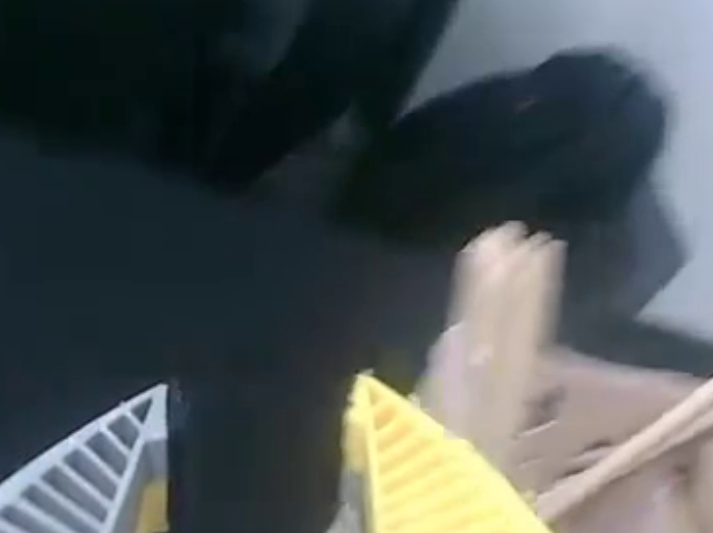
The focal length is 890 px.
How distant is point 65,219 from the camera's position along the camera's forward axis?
0.431 meters

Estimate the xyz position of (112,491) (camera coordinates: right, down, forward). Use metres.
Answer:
(-0.028, 0.026, 0.100)

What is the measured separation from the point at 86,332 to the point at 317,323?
0.384ft

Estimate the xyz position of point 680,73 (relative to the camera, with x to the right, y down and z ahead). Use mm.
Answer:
(361, -218, 1038)

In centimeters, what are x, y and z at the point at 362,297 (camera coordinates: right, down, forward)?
(0.3, 1.7, 47.4)

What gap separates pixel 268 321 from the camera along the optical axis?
0.436 meters

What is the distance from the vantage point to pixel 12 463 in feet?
1.083

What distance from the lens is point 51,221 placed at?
1.400 ft

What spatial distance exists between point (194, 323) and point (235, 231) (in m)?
0.074

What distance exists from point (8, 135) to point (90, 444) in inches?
15.48

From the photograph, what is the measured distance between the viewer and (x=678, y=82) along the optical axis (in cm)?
104.1

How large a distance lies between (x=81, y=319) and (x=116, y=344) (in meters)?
0.020

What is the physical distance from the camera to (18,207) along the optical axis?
42.5cm

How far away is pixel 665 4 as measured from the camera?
41.61 inches

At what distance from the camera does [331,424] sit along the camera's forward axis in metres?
0.406

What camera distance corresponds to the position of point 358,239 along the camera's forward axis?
507mm

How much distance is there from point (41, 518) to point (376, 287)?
15.50 inches
